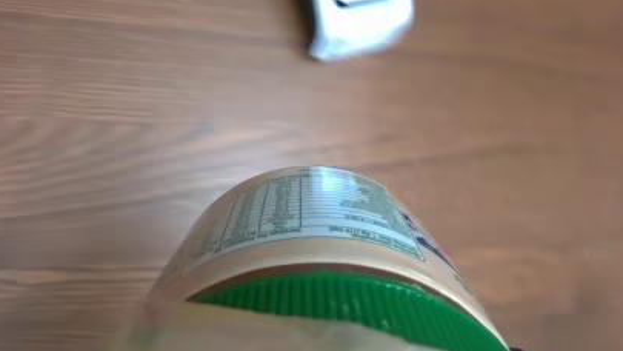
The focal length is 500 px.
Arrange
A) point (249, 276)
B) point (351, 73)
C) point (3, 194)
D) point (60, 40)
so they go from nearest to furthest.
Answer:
point (249, 276)
point (3, 194)
point (60, 40)
point (351, 73)

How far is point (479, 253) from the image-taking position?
1.730 feet

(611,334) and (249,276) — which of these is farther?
(611,334)

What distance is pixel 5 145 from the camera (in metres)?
0.402

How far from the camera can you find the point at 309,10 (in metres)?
0.502

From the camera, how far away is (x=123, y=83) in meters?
0.438

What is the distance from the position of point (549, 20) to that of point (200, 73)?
0.420m

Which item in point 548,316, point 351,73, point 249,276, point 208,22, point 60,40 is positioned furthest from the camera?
point 548,316

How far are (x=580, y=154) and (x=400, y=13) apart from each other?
296 millimetres

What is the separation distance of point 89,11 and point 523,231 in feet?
1.595

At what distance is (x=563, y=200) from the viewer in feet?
1.877

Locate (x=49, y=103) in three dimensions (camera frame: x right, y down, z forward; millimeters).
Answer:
(-217, -59, 417)

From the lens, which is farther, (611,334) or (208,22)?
(611,334)

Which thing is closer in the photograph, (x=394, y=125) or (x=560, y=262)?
(x=394, y=125)

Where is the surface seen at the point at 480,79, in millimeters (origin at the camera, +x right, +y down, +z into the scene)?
(187, -106, 557)

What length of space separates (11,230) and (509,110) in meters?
0.506

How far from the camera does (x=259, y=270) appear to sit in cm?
8.2

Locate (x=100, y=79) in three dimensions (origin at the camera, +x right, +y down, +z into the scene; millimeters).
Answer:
(-181, -82, 432)

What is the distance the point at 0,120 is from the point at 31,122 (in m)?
0.022

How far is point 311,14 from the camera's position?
0.502m

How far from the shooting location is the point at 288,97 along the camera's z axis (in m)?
0.483

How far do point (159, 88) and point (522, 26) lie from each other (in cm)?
41.6

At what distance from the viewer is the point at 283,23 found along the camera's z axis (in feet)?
1.615
